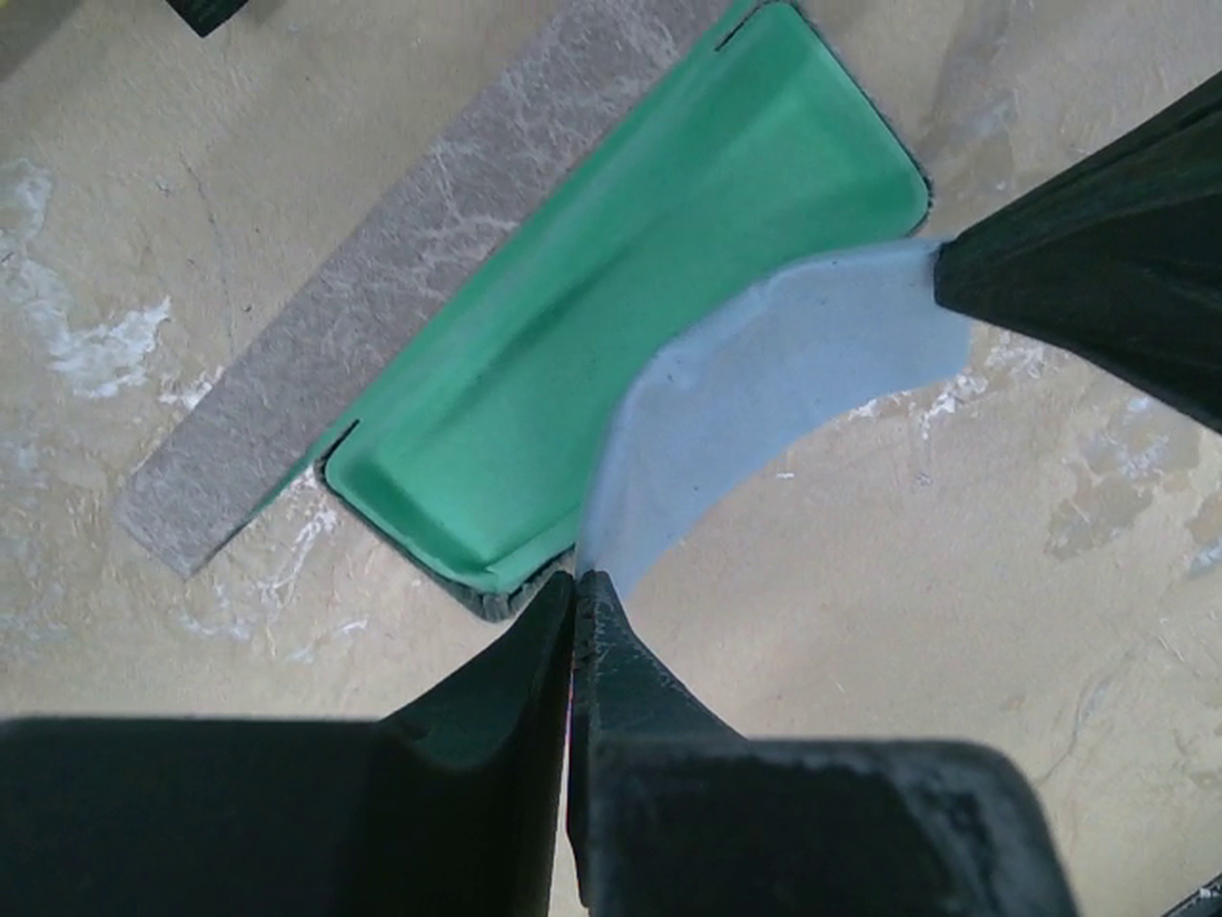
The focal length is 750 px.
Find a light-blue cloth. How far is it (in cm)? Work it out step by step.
Pixel: (764, 383)
Endpoints: (583, 514), (933, 275)
Size in pixels = sqrt((933 - 583)^2 + (514 - 275)^2) = 424 px
Real size ≈ 9.0 cm
Distance from the camera = focal length * real size / size in pixels = 750 * 9.0 / 424 = 15.9 cm
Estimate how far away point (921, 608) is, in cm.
24.0
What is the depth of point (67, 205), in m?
0.171
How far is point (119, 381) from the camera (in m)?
0.184
